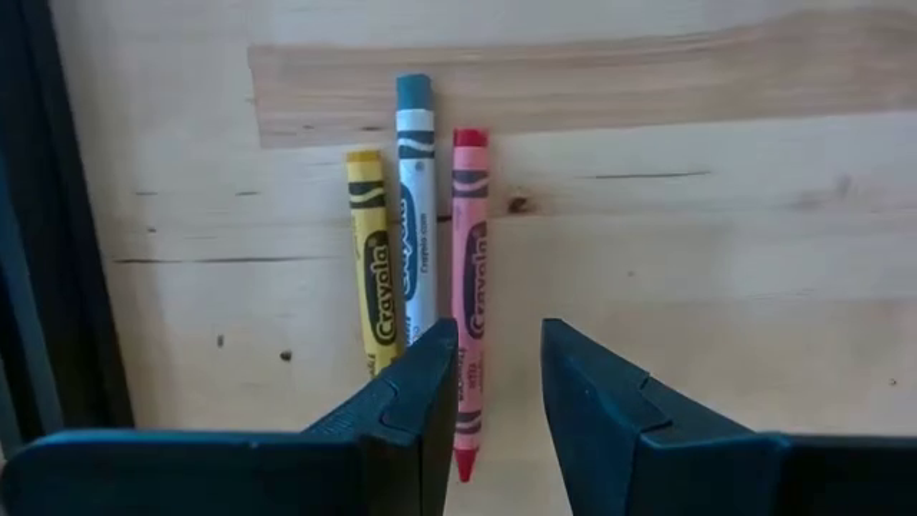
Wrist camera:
Expressed in the hand's own frame, the displacement to the yellow crayon located at (364, 159) is 3.3 centimeters to the left, 4.1 centimeters up and 1.5 centimeters forward.
Using the gripper's own axes, the move from the fingertips to the pink crayon located at (469, 156) is 0.8 centimeters to the left, 4.1 centimeters up and 1.3 centimeters forward.
